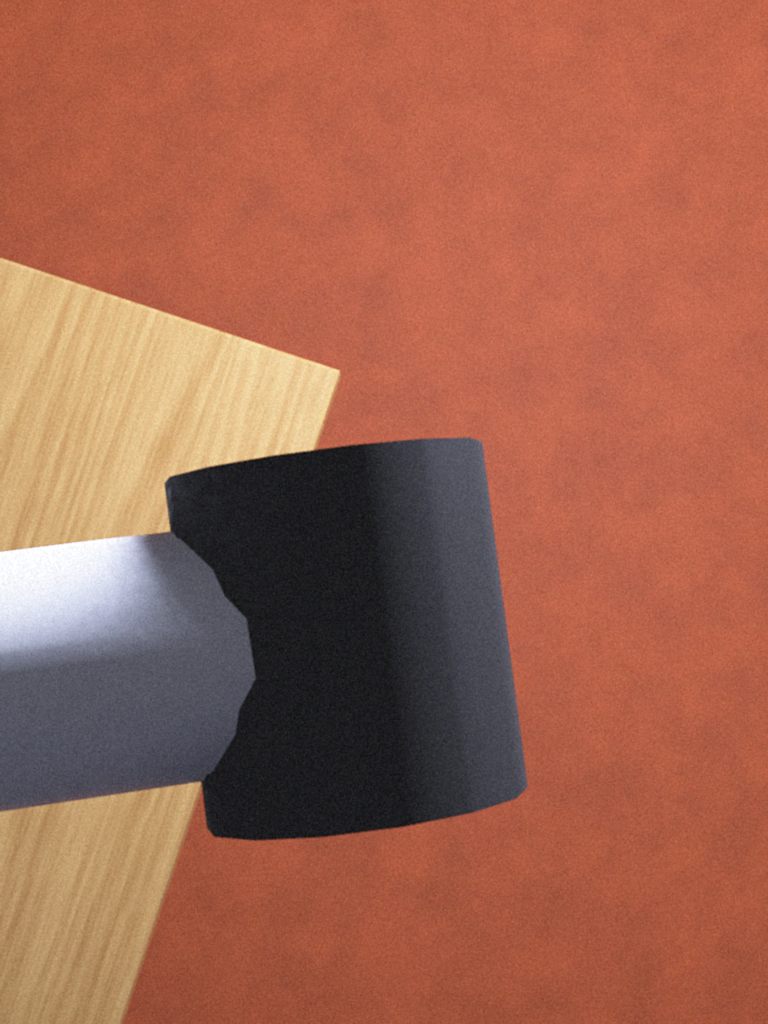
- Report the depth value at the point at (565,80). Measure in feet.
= 6.2
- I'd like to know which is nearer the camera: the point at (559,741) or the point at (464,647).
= point at (464,647)
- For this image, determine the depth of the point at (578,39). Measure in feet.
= 6.2
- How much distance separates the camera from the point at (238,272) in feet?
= 6.1
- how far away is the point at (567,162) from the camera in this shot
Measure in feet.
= 6.2
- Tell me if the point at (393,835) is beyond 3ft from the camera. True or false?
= True.
